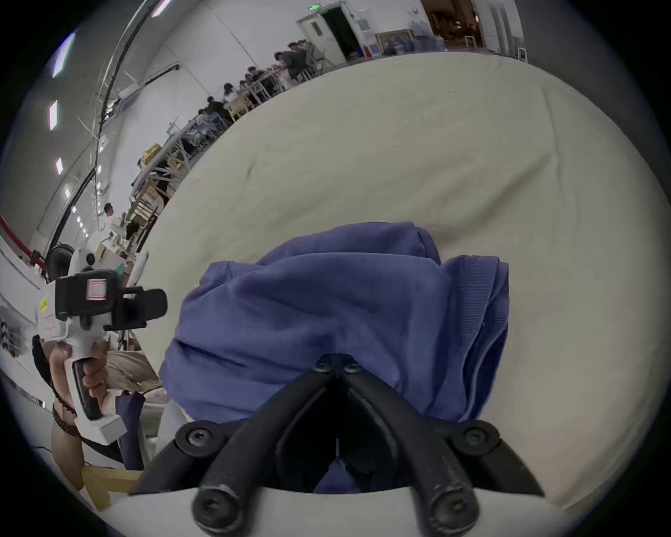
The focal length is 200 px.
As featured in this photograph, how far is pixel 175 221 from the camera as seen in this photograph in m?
0.486

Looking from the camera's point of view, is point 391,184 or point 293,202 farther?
point 293,202

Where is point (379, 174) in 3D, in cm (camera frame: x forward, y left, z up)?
(20.5, -4.9, 10.7)

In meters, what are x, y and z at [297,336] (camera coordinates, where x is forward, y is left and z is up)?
(0.117, 0.023, -0.042)

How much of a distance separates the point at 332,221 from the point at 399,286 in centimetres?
11.4

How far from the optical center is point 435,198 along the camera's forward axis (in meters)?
0.162

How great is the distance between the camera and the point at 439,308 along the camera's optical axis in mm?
99

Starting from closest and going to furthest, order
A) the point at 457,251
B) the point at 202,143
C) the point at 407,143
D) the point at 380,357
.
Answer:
the point at 380,357, the point at 457,251, the point at 407,143, the point at 202,143

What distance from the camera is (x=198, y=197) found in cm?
46.9

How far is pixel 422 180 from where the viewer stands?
17.8cm

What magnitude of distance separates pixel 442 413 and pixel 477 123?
1.110 ft

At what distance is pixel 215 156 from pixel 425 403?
983 mm

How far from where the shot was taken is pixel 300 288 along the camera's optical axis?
0.410 feet

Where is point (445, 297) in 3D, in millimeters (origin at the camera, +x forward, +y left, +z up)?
(99, -61, -16)

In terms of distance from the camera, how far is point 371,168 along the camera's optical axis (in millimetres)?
215

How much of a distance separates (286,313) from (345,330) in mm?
41

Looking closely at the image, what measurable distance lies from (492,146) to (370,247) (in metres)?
0.215

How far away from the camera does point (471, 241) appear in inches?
5.19

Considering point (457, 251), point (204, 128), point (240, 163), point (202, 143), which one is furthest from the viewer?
point (202, 143)

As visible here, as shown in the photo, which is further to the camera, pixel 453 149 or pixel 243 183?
pixel 243 183

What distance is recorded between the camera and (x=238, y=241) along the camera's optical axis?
0.258m

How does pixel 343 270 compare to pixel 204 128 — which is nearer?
pixel 343 270

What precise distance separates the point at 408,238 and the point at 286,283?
0.085 meters
